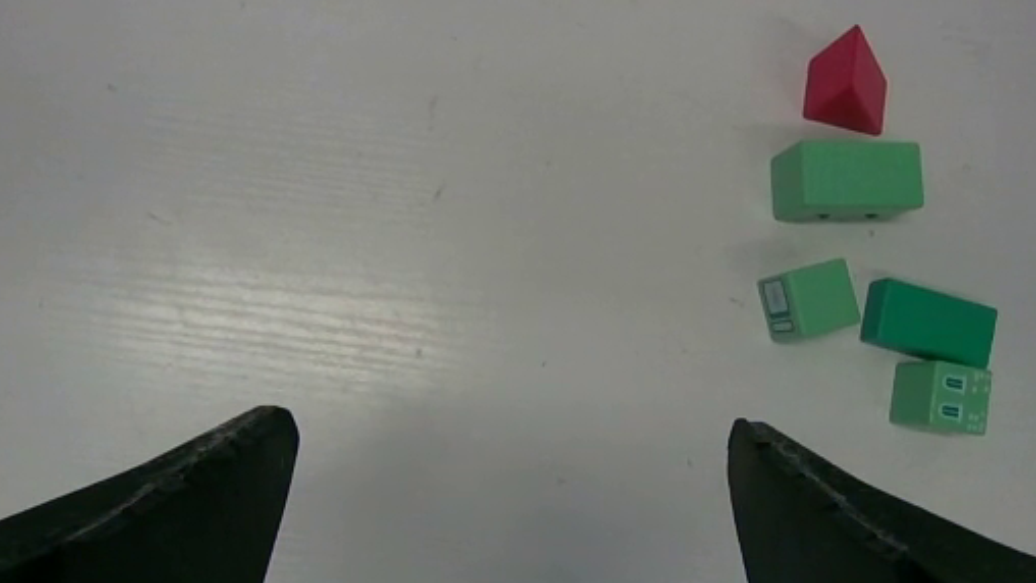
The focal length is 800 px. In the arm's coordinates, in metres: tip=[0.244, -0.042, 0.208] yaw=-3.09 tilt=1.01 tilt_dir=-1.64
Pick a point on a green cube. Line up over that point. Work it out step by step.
Green cube: at (939, 396)
Where the gripper would land: (438, 431)
Error right in the picture ~ 0.216 m
Error up in the picture ~ 0.018 m
Picture right, in the arm's axes = (cos(yaw), sin(yaw)) = (cos(-3.09), sin(-3.09)) = (-0.999, -0.052)
Picture up, in the arm's axes = (-sin(yaw), cos(yaw)) = (0.052, -0.999)
Move = error right * picture right + error up * picture up = 0.216 * (-0.999, -0.052) + 0.018 * (0.052, -0.999) = (-0.215, -0.029) m
Target = tip + move = (0.244, -0.042) + (-0.215, -0.029) = (0.029, -0.071) m
Length of the move = sqrt((-0.215)**2 + (-0.029)**2) = 0.217 m
Lined up to begin with (within 0.02 m)? 0.217 >= 0.02, so no
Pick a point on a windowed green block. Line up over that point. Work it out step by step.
Windowed green block: at (920, 323)
Where the gripper would land: (438, 431)
Error right in the picture ~ 0.218 m
Error up in the picture ~ 0.052 m
Picture right, in the arm's axes = (cos(yaw), sin(yaw)) = (cos(-3.09), sin(-3.09)) = (-0.999, -0.052)
Picture up, in the arm's axes = (-sin(yaw), cos(yaw)) = (0.052, -0.999)
Move = error right * picture right + error up * picture up = 0.218 * (-0.999, -0.052) + 0.052 * (0.052, -0.999) = (-0.215, -0.063) m
Target = tip + move = (0.244, -0.042) + (-0.215, -0.063) = (0.029, -0.105) m
Length of the move = sqrt((-0.215)**2 + (-0.063)**2) = 0.224 m
Lined up to begin with (within 0.02 m)? 0.224 >= 0.02, so no
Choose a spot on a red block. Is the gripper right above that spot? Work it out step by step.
Red block: at (845, 80)
Where the gripper would land: (438, 431)
Error right in the picture ~ 0.171 m
Error up in the picture ~ 0.155 m
Picture right, in the arm's axes = (cos(yaw), sin(yaw)) = (cos(-3.09), sin(-3.09)) = (-0.999, -0.052)
Picture up, in the arm's axes = (-sin(yaw), cos(yaw)) = (0.052, -0.999)
Move = error right * picture right + error up * picture up = 0.171 * (-0.999, -0.052) + 0.155 * (0.052, -0.999) = (-0.163, -0.164) m
Target = tip + move = (0.244, -0.042) + (-0.163, -0.164) = (0.081, -0.206) m
Length of the move = sqrt((-0.163)**2 + (-0.164)**2) = 0.231 m
Lined up (within 0.02 m)? 0.231 >= 0.02, so no
